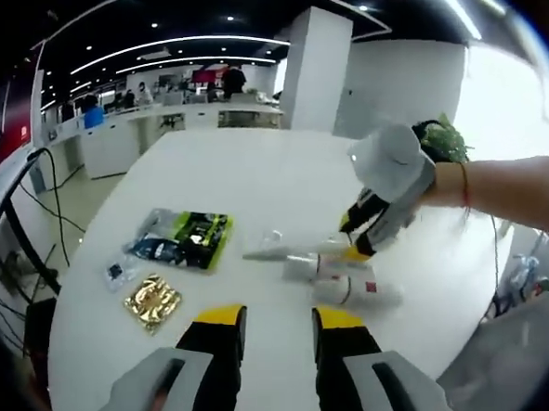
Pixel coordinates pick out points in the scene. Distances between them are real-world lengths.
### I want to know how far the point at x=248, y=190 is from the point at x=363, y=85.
approx 130in

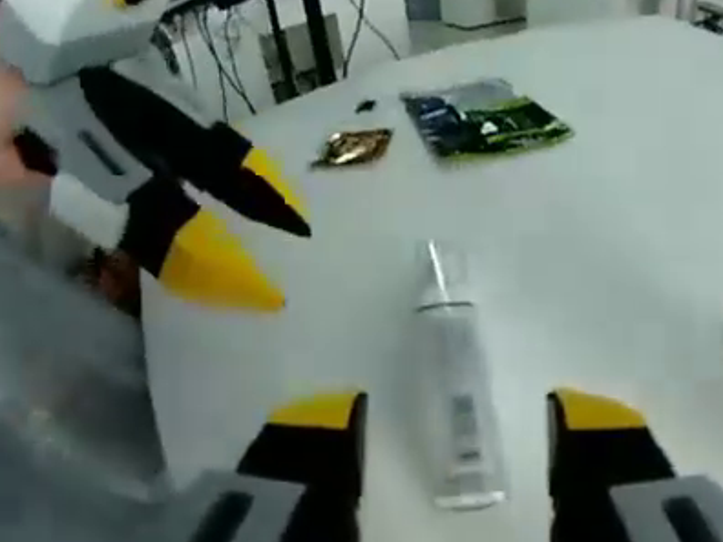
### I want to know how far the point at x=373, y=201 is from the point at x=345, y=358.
approx 5in

